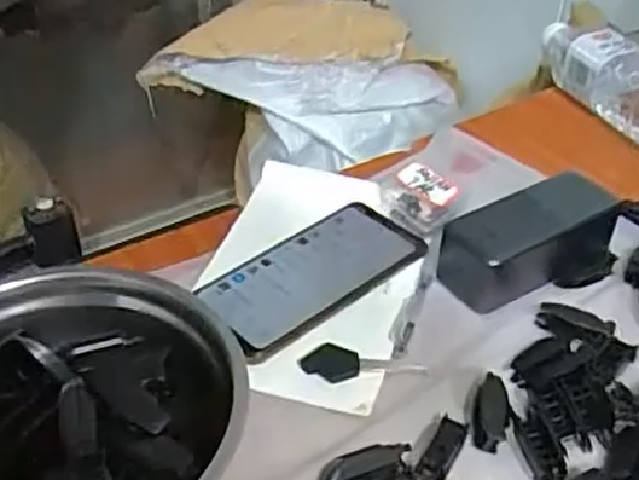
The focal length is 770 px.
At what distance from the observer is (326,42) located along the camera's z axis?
3.829 feet

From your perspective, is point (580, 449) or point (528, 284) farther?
point (528, 284)

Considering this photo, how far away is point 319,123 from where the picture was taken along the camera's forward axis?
1.176 metres

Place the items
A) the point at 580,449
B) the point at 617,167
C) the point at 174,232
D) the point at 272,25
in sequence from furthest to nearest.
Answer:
the point at 272,25
the point at 617,167
the point at 174,232
the point at 580,449

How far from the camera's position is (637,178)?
0.649m

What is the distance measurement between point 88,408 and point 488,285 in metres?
0.280

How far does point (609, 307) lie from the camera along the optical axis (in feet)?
1.760

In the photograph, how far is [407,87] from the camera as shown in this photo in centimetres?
119.8

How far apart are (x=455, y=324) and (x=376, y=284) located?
0.198ft

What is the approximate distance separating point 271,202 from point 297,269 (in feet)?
0.230

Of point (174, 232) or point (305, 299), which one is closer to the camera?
point (305, 299)

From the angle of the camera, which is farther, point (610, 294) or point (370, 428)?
point (610, 294)

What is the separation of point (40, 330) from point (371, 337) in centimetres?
20.7

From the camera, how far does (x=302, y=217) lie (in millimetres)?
579

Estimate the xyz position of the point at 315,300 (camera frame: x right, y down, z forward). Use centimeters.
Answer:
(-0.3, 4.1, 51.7)

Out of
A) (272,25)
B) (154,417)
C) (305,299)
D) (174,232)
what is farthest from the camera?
(272,25)

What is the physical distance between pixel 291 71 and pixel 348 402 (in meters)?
0.802

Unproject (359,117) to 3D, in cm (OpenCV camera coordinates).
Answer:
(6.0, -18.4, 118.5)

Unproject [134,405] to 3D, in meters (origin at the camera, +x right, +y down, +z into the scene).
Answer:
(-0.096, 0.086, 0.396)

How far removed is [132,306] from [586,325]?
289mm

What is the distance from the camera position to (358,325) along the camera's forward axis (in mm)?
505

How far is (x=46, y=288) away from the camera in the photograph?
1.532 ft

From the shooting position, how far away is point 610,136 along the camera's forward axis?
66.1cm
